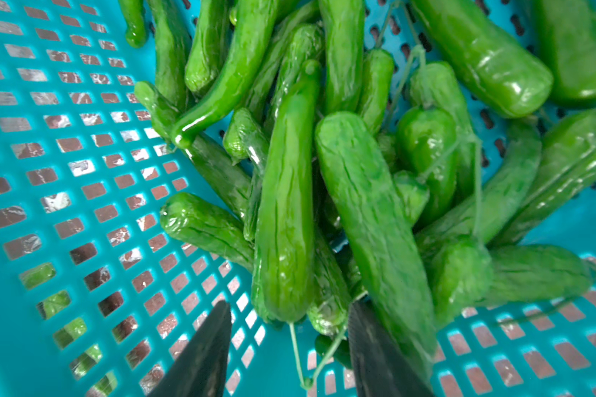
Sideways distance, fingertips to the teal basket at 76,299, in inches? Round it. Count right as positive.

-3

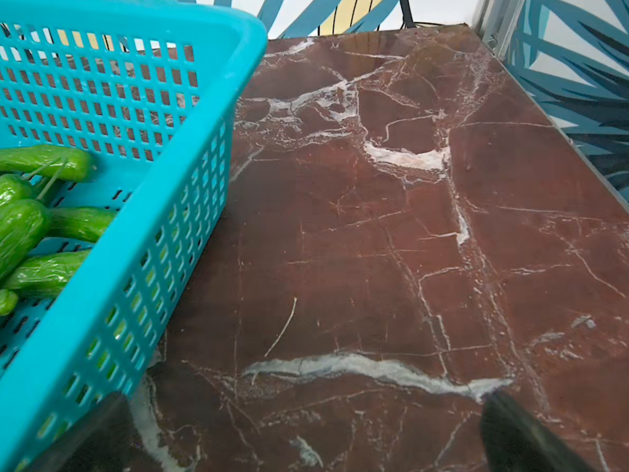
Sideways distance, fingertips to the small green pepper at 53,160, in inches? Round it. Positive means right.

-7

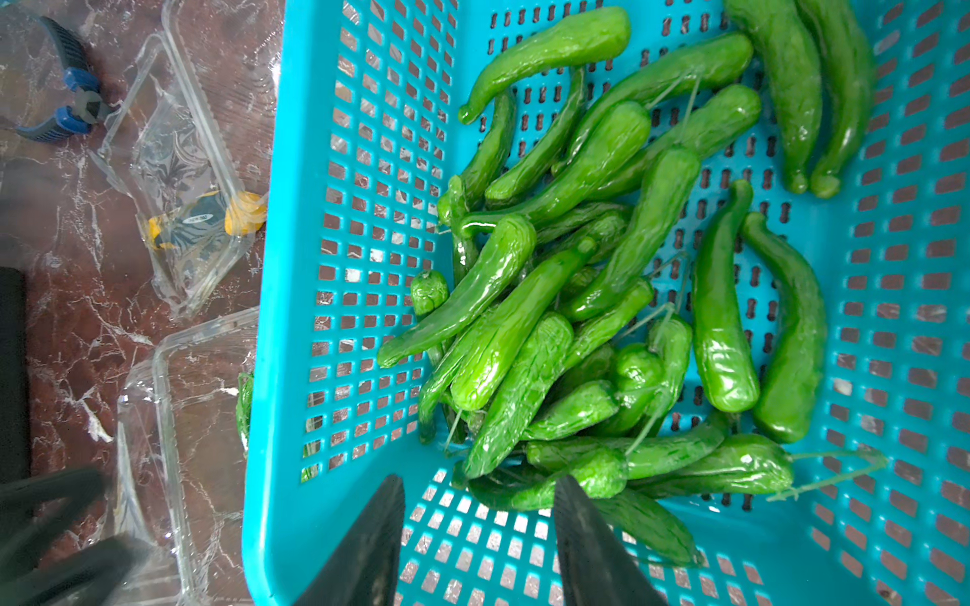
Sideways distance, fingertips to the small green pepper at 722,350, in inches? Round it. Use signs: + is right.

+5

